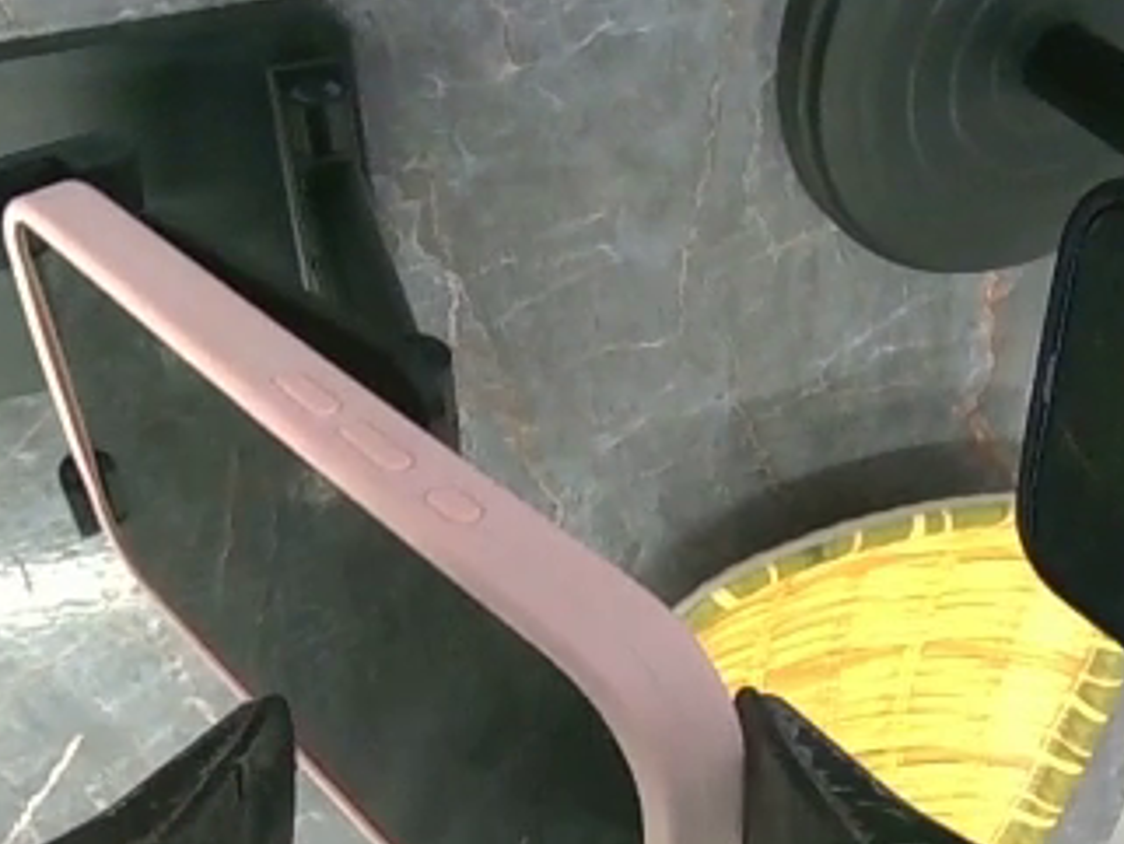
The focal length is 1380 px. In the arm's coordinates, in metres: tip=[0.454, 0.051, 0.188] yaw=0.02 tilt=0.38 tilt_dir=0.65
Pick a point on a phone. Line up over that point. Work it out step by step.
Phone: at (516, 716)
Spot straight below the gripper: (509, 732)
Offset right in the picture: about -0.002 m
Offset up in the picture: about 0.010 m
Picture right, in the arm's axes = (cos(yaw), sin(yaw)) = (cos(0.02), sin(0.02)) = (1.000, 0.020)
Picture up, in the arm's axes = (-sin(yaw), cos(yaw)) = (-0.020, 1.000)
Move = offset right * picture right + offset up * picture up = -0.002 * (1.000, 0.020) + 0.010 * (-0.020, 1.000) = (-0.002, 0.010) m
Target = tip + move = (0.454, 0.051) + (-0.002, 0.010) = (0.452, 0.061) m
Distance to move = sqrt((-0.002)^2 + 0.010^2) = 0.010 m
Lined up to begin with (within 0.02 m)? 0.010 < 0.02, so yes
